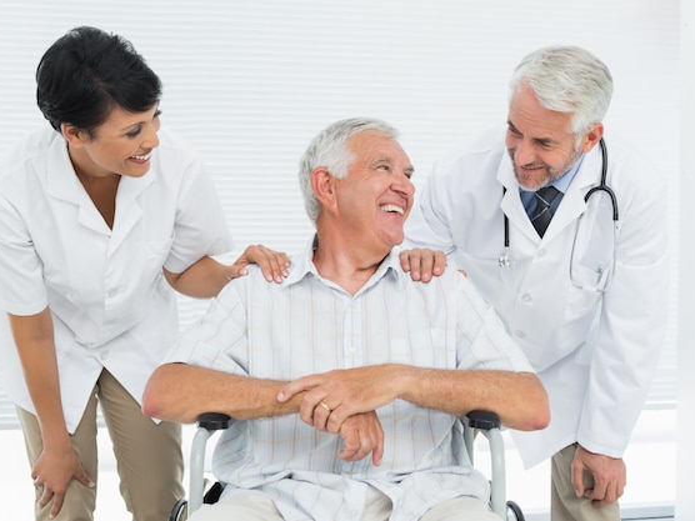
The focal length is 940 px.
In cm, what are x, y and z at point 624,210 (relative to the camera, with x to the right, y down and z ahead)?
(62, -11, 211)

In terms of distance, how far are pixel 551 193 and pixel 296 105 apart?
1.72 meters

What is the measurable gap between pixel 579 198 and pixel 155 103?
97 centimetres

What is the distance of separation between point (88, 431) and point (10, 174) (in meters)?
0.67

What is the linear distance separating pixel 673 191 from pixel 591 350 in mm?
2034

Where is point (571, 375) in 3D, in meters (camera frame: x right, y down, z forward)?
(0.56, 0.29, 2.33)

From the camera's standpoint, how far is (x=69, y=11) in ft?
11.7

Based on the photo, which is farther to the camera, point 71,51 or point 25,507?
point 25,507

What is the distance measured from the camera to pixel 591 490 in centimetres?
226

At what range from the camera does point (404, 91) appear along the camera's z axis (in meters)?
3.78

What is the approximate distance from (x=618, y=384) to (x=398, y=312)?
1.80 ft

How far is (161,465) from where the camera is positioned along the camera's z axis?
2.35 meters

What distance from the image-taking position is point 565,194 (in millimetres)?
2170

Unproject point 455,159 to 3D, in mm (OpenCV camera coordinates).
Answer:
(272, -255, 2360)

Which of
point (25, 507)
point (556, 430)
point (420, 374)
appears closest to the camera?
point (420, 374)

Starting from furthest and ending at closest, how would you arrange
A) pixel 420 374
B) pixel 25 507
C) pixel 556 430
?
pixel 25 507 → pixel 556 430 → pixel 420 374

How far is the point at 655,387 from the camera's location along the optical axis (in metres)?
4.12

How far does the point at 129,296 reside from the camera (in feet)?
7.24

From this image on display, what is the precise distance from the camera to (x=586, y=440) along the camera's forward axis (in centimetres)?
220

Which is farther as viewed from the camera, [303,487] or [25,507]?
[25,507]

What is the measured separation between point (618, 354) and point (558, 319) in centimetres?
17

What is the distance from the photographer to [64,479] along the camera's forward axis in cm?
218
